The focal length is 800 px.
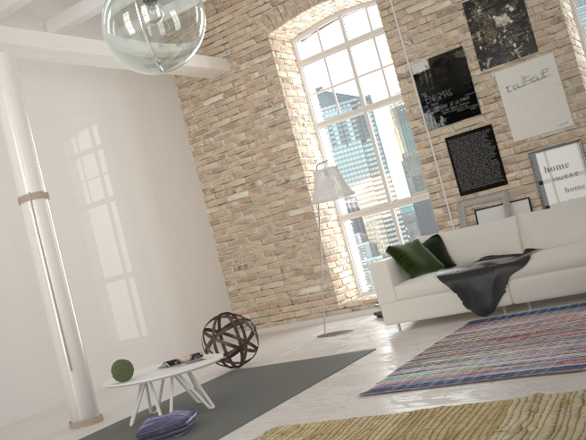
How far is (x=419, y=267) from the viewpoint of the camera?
7.77 m

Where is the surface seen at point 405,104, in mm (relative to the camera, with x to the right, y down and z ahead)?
(1260, -1337, 9703)

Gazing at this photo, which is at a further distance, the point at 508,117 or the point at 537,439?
the point at 508,117

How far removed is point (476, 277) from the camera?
733cm

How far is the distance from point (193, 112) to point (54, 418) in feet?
17.5

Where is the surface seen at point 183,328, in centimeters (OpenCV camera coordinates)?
(-136, 137, 994)

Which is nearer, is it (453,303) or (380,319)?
(453,303)

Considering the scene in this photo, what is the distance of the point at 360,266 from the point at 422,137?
206 cm

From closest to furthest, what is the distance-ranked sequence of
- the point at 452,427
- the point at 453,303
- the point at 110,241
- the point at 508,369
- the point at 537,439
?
the point at 537,439 → the point at 452,427 → the point at 508,369 → the point at 453,303 → the point at 110,241

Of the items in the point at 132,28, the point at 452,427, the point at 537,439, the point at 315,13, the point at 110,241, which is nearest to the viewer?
the point at 537,439

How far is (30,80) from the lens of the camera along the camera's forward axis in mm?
8583

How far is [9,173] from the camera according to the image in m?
7.96

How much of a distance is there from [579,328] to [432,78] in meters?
4.44

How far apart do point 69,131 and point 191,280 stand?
261 cm

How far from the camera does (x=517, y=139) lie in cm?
917

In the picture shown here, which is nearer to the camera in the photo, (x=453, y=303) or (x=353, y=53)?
(x=453, y=303)

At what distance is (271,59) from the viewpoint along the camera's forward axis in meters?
10.4

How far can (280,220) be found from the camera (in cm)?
1056

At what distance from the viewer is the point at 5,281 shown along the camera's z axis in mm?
7567

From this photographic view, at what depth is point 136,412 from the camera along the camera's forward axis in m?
5.59

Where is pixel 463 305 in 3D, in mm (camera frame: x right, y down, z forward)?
(1456, 751, 7419)

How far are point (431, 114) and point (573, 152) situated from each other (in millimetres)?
1508

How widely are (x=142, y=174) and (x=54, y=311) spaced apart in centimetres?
406
